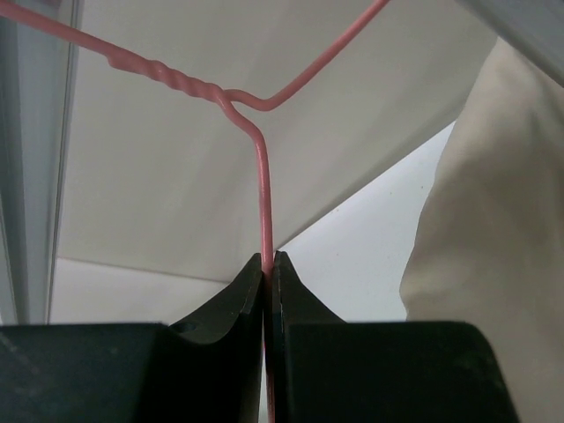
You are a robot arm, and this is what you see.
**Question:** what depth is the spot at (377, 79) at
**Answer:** About 49.4 cm.

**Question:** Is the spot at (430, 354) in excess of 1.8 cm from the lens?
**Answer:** Yep.

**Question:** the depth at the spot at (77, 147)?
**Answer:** About 59.7 cm.

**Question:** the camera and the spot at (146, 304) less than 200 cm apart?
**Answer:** Yep.

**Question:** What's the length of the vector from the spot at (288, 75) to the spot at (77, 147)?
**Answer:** About 38.8 cm.

